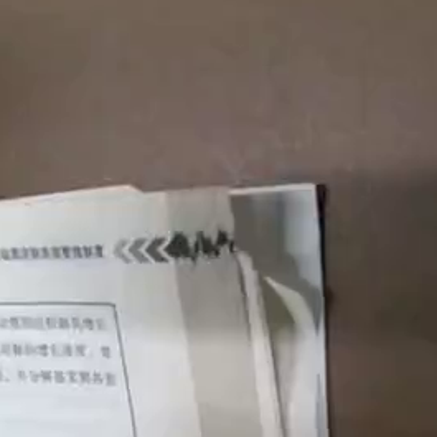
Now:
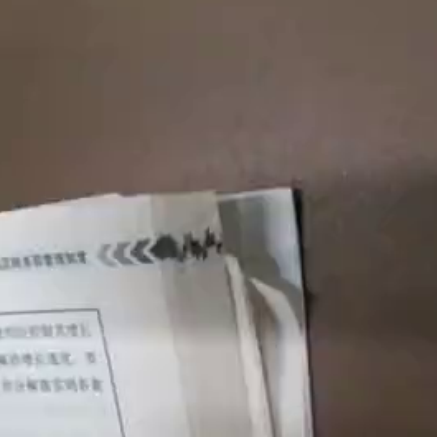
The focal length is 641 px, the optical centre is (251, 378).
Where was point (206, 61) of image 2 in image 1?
[218, 57]
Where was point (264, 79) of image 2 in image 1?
[276, 75]
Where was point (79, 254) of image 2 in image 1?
[97, 248]
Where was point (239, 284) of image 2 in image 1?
[253, 283]
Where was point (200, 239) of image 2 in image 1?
[212, 238]
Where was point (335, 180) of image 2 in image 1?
[349, 177]
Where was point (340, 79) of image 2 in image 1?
[354, 75]
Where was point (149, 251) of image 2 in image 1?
[164, 250]
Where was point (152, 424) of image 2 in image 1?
[163, 423]
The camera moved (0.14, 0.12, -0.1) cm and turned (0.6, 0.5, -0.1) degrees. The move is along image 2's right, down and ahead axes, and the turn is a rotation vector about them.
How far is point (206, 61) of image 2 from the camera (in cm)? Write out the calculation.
Same point in image 1: (218, 57)
Lens distortion: small
Corrected for the turn = (218, 57) rotated by (-0.6, -0.5, 0.1) degrees = (213, 65)
Parallax in x = 213 - 206 = 7 px, too small to triangulate
Estimated depth: about 13.5 cm
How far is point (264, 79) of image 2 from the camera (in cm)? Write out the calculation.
Same point in image 1: (276, 75)
Lens distortion: small
Corrected for the turn = (276, 75) rotated by (-0.6, -0.5, 0.1) degrees = (271, 83)
Parallax in x = 271 - 264 = 7 px, too small to triangulate
Estimated depth: about 12.8 cm
